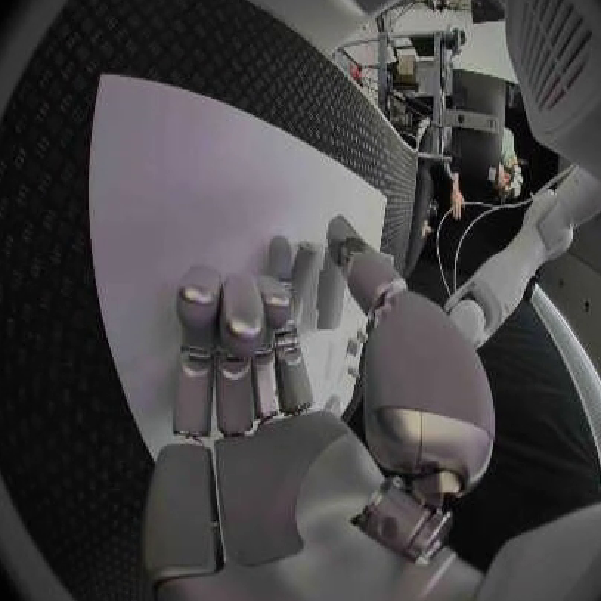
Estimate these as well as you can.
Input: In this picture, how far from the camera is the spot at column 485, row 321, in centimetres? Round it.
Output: Maybe 29 cm.
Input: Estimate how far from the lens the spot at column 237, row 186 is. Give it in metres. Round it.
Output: About 0.10 m from the camera.
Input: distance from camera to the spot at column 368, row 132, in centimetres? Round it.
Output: Maybe 22 cm.
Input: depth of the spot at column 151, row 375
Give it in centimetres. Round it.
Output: Approximately 9 cm.
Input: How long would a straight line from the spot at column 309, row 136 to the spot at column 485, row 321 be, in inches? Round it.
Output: Roughly 17 in.
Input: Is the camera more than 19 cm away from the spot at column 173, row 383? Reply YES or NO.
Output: NO.
